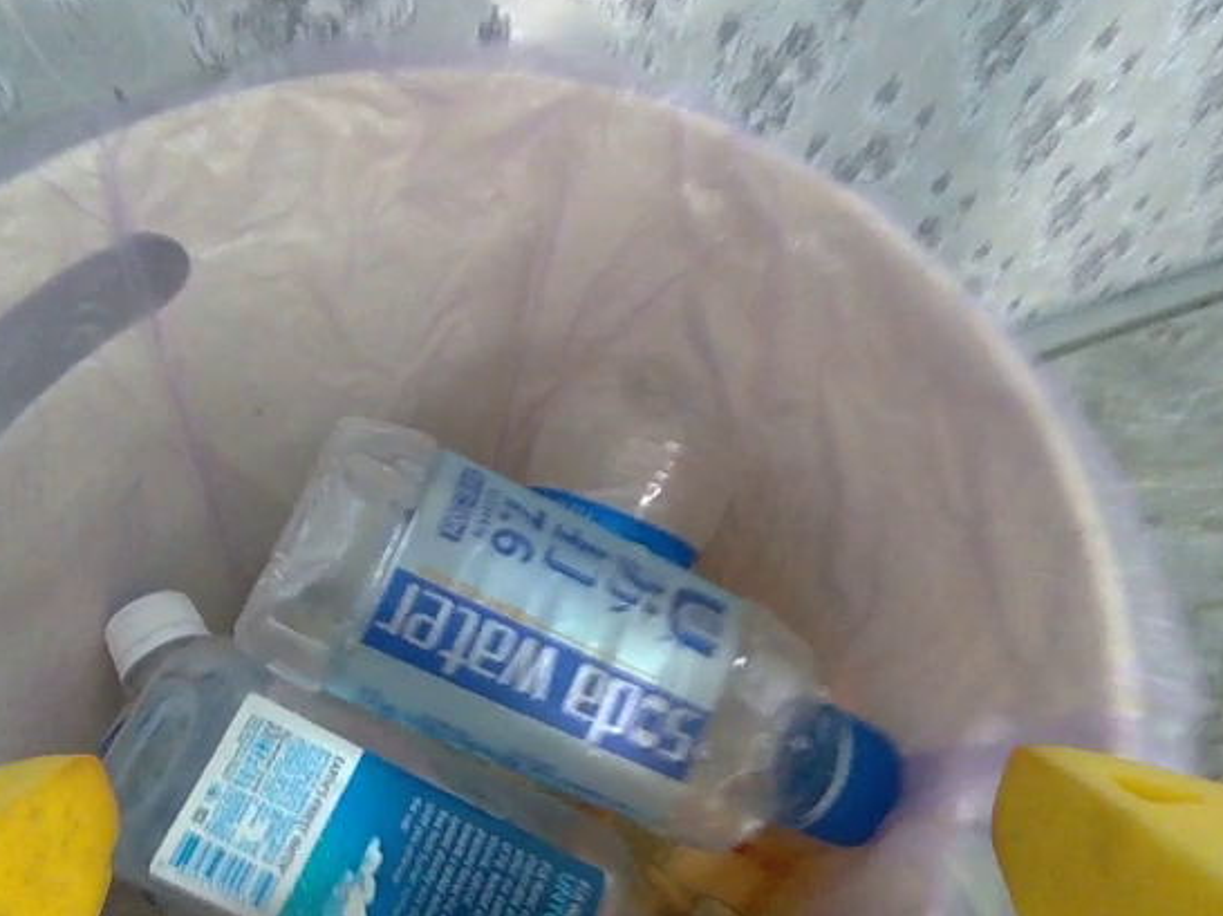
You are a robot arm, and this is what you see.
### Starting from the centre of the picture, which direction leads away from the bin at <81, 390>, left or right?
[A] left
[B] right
[B]

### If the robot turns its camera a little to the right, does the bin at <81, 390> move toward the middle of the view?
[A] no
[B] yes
[A]

